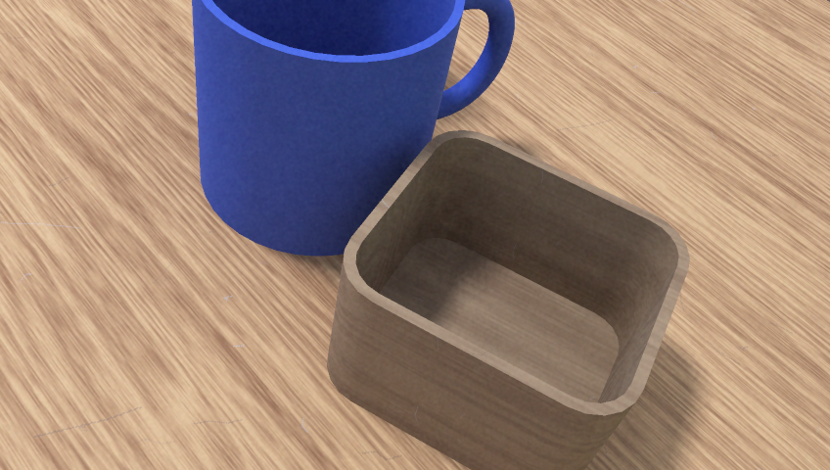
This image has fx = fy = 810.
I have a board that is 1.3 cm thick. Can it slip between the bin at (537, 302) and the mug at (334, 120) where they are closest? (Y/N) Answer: N
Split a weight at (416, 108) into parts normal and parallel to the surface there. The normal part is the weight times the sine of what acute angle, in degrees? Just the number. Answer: 0
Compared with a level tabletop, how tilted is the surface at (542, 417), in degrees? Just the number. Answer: 90
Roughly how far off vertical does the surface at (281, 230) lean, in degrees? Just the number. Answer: 0
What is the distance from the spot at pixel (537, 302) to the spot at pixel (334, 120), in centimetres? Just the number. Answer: 10.3
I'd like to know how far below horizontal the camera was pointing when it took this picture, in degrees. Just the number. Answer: 48
